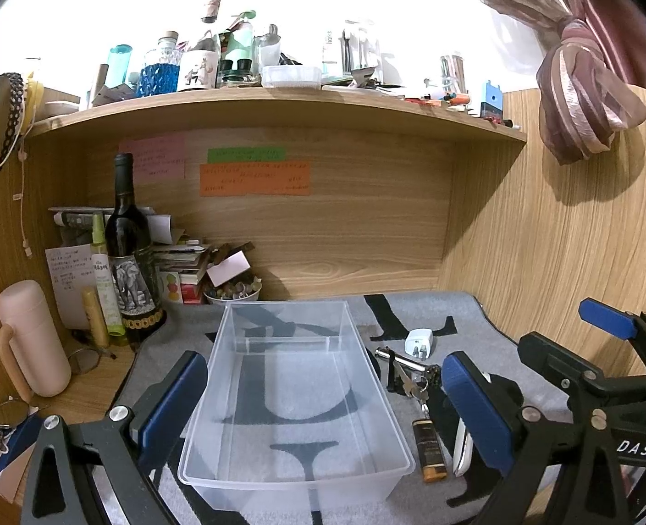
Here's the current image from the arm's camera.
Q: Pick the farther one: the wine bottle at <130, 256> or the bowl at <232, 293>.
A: the bowl
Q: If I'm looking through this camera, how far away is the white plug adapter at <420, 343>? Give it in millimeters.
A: approximately 374 mm
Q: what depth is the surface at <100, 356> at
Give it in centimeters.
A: approximately 32.2 cm
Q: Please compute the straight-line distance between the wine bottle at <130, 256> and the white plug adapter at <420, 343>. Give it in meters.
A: approximately 0.413 m
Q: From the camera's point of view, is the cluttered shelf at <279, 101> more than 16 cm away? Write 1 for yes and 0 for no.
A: 1
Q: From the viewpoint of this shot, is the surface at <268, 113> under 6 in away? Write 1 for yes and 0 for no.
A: 0
